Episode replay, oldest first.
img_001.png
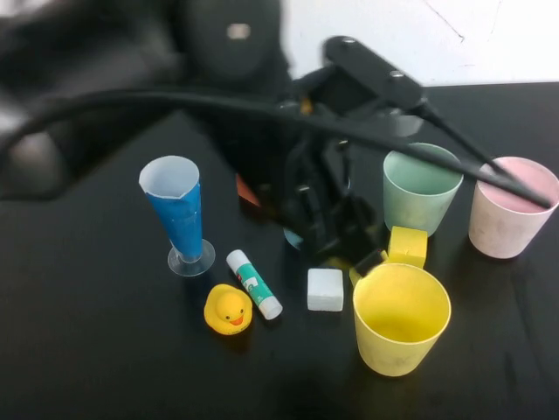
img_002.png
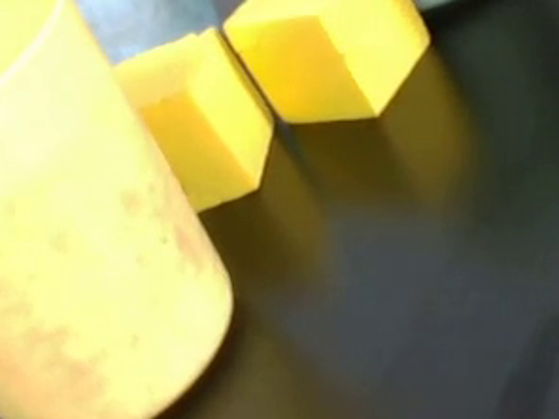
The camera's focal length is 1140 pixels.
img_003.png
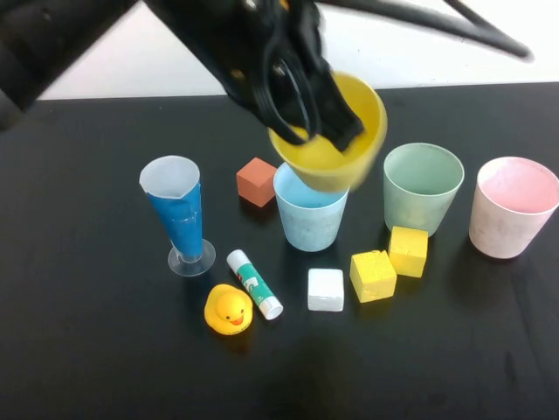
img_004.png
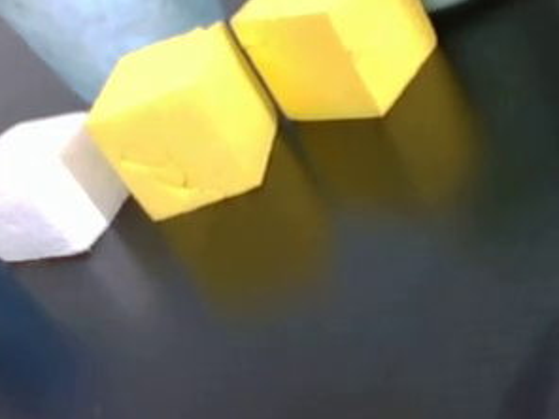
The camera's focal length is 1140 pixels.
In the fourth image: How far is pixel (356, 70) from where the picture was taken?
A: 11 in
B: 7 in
A
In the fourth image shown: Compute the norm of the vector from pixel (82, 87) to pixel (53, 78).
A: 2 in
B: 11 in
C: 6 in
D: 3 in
A
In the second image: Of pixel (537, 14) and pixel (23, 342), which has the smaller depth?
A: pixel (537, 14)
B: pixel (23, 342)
B
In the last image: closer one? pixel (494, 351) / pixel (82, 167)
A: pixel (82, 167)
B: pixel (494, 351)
B
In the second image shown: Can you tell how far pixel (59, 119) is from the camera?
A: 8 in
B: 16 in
A
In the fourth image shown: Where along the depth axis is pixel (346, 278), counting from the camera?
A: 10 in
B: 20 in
A
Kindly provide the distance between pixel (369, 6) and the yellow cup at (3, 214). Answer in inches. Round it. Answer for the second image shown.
5 in
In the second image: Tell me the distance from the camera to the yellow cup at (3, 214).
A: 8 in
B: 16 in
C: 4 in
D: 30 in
A
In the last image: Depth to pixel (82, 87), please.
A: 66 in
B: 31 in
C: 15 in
C
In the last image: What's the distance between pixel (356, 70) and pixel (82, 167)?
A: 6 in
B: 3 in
B
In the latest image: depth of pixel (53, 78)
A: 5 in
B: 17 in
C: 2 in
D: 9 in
B
